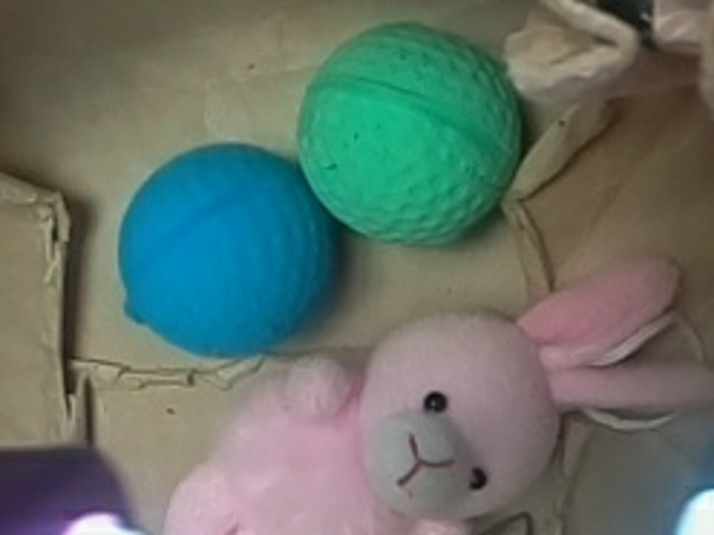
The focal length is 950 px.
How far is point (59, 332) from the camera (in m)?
0.203
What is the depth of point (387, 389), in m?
0.166
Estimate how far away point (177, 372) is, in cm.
20.4
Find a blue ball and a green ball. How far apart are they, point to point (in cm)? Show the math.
Blue ball: at (226, 234), depth ≈ 16.6 cm
Green ball: at (413, 133), depth ≈ 15.7 cm
Offset in the image plane ≈ 3.6 cm
Depth offset = 16.6 − 15.7 = 0.9 cm
Total distance = √(offset in the image plane² + depth offset²) = √(3.6² + 0.9²) = 3.7 cm
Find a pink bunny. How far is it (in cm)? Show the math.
Pixel: (361, 458)
Edge pixels: (165, 528), (642, 365)
Size in the image = √((642 − 165)² + (528 − 365)²) = 504 px
Real size ≈ 9.6 cm
Depth = focal length × real size / size in the image = 950 × 9.6 / 504 = 18.1 cm
